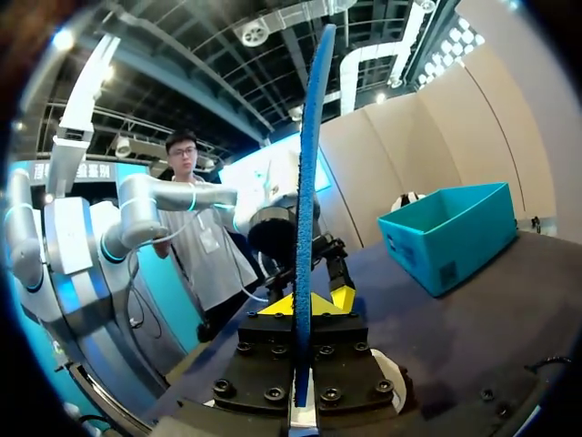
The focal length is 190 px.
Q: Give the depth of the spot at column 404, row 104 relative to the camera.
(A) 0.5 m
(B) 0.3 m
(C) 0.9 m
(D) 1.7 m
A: D
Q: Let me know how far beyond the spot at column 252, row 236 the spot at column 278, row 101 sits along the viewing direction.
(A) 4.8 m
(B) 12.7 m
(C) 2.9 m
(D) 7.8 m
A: A
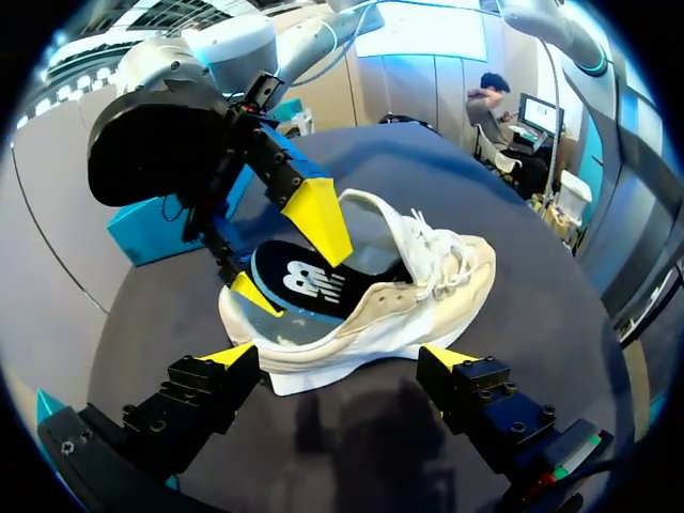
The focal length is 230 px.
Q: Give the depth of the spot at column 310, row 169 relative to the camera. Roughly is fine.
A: 0.1 m
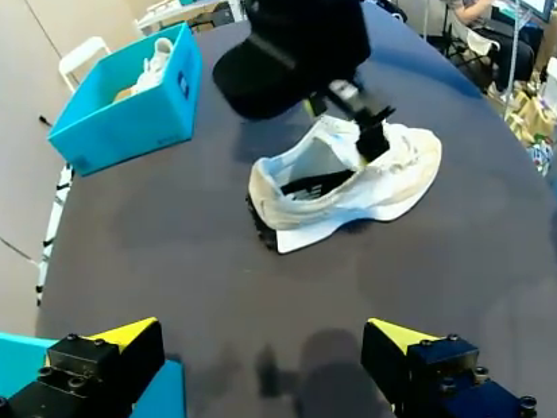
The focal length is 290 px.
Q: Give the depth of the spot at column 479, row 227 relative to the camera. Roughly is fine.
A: 0.3 m
